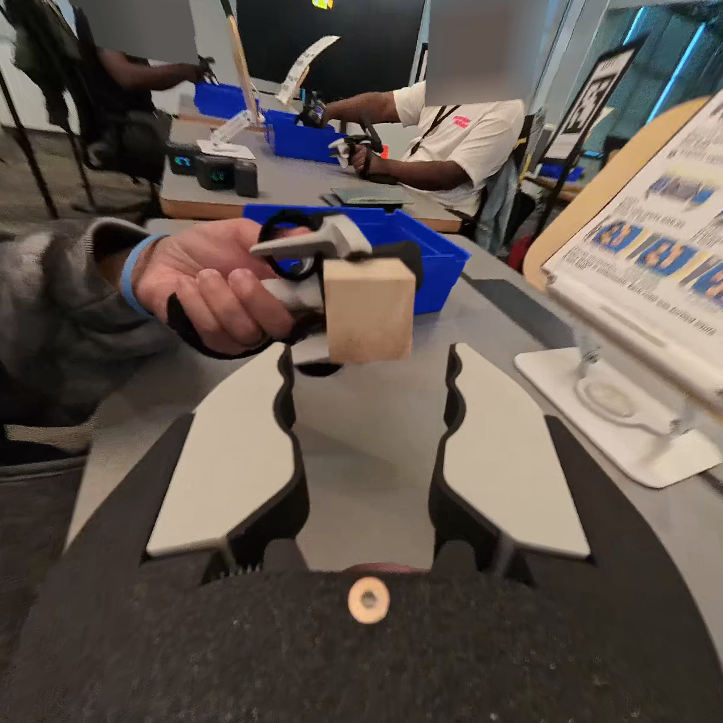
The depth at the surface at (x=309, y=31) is 311.4 cm.
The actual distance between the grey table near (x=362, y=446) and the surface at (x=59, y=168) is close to 426.2 cm.
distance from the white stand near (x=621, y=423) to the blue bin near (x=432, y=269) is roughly 31.3 cm
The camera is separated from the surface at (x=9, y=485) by 30.9 cm.
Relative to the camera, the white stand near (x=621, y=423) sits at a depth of 39.6 cm.
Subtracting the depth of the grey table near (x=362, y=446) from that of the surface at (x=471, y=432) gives -23.8 cm.
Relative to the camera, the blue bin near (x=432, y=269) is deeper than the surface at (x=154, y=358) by 10.8 cm.
